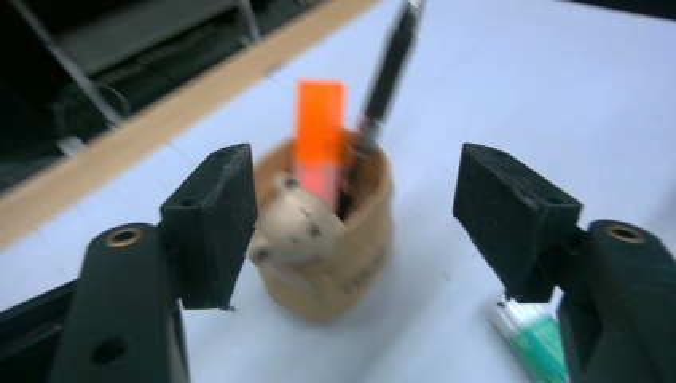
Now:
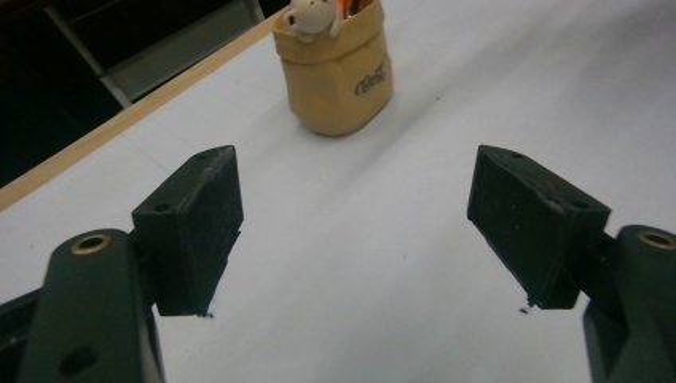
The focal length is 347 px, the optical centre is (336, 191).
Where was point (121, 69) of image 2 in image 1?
[76, 38]
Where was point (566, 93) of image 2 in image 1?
hidden
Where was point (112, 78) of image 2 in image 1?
[65, 50]
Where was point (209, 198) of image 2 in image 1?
on the gripper
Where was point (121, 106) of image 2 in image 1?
[75, 80]
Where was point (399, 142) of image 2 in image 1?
[395, 352]
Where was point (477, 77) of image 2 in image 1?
hidden
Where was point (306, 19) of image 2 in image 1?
[286, 257]
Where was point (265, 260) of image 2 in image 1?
out of view
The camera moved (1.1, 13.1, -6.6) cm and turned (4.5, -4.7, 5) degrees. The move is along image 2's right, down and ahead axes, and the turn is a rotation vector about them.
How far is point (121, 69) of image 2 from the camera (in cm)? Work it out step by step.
Same point in image 1: (76, 38)
Lens distortion: small
Corrected for the turn = (76, 38) rotated by (-4.5, 4.7, -5) degrees = (114, 97)
Disparity in y = 97 − 69 = 28 px
Pixels from centre = 97 − 191 = -94 px
Depth = (focal length × move down − pixels from centre × move ahead) ÷ disparity = (347 × 13.1 − (-94) × (-6.6)) ÷ 28 = (4545.7 − 620.4) ÷ 28 = 3925.3 ÷ 28 = 140.2 cm
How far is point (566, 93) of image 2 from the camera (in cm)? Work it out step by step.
Same point in image 1: hidden, so can't triangulate
Depth ≈ 23.3 cm
